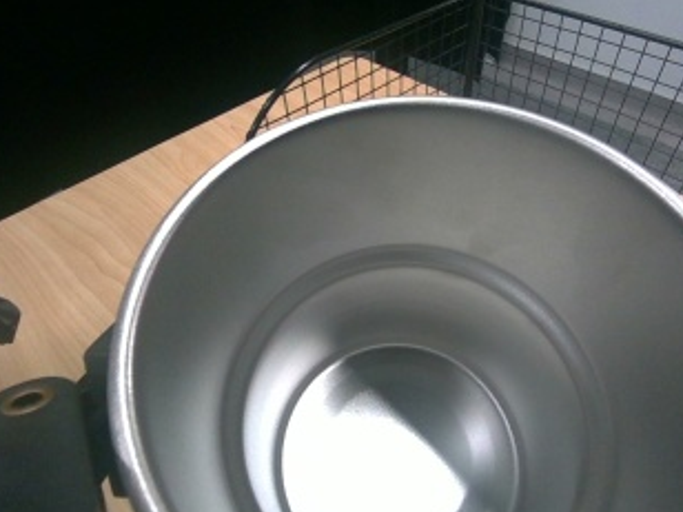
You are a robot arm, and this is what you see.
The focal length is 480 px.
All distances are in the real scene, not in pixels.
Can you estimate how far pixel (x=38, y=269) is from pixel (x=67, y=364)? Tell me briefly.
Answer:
Roughly 0.105 m.
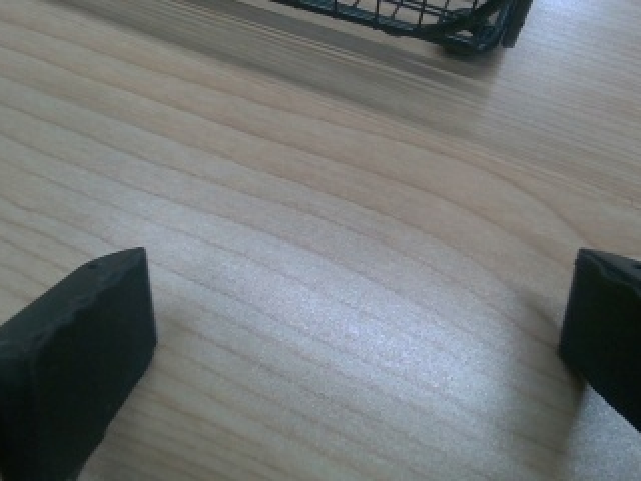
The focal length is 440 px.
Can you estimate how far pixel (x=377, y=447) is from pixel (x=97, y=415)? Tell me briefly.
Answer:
Roughly 0.052 m.
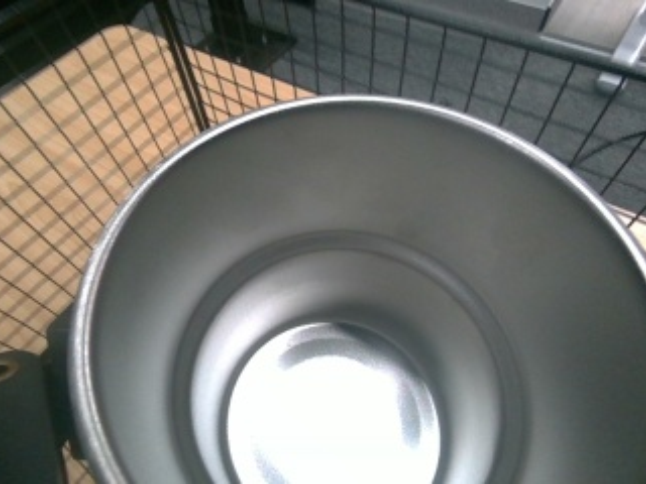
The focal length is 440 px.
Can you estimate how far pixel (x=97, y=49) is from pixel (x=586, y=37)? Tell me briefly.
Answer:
Roughly 1.499 m.
